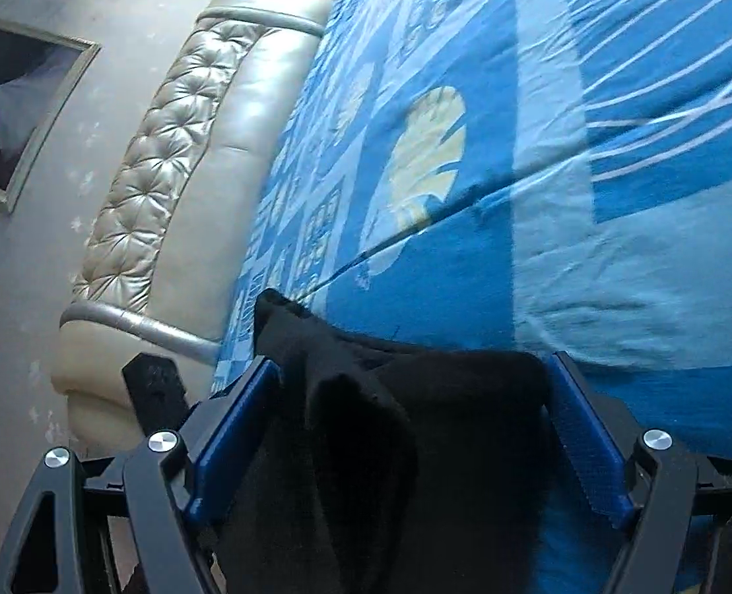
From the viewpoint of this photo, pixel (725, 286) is 2.6 inches away.
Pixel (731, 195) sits 2.6 inches from the camera.
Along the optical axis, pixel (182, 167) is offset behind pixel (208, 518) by 45.3 inches.
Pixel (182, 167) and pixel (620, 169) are 54.2 inches apart.
